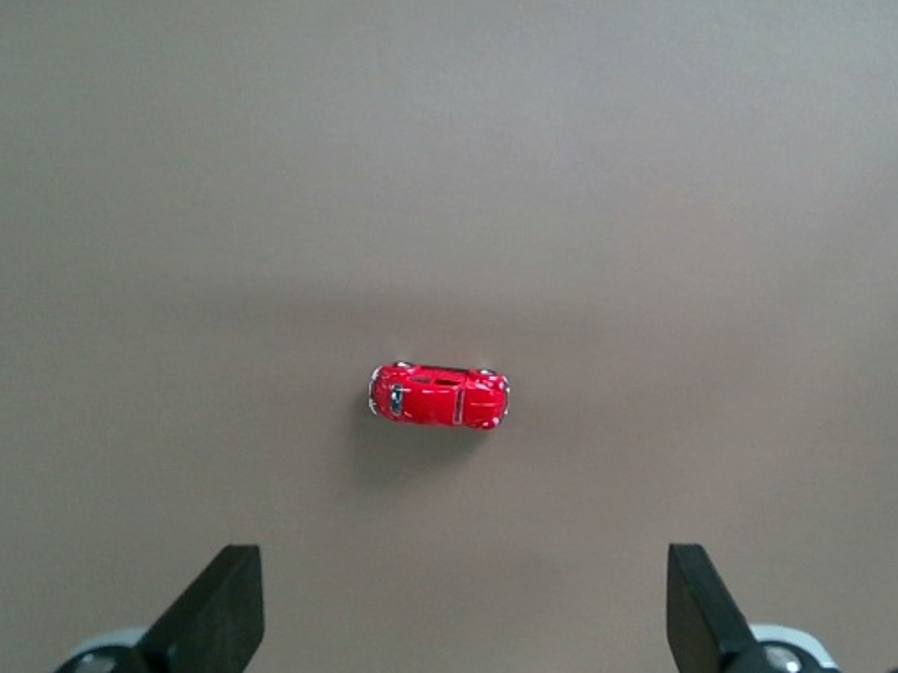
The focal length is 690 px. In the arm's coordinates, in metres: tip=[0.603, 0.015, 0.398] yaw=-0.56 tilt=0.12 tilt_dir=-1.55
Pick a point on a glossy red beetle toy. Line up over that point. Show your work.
Glossy red beetle toy: at (410, 393)
Going straight down, the gripper lands at: (462, 282)
Gap right in the picture ≈ -0.044 m
Gap up in the picture ≈ -0.079 m
Picture right, in the arm's axes = (cos(yaw), sin(yaw)) = (cos(-0.56), sin(-0.56)) = (0.847, -0.531)
Picture up, in the arm's axes = (-sin(yaw), cos(yaw)) = (0.531, 0.847)
Move = gap right * picture right + gap up * picture up = -0.044 * (0.847, -0.531) + (-0.079) * (0.531, 0.847) = (-0.079, -0.044) m
Target = tip + move = (0.603, 0.015) + (-0.079, -0.044) = (0.524, -0.029) m
Length of the move = sqrt((-0.079)^2 + (-0.044)^2) = 0.090 m
Already lined up (within 0.02 m)? 0.090 >= 0.02, so no
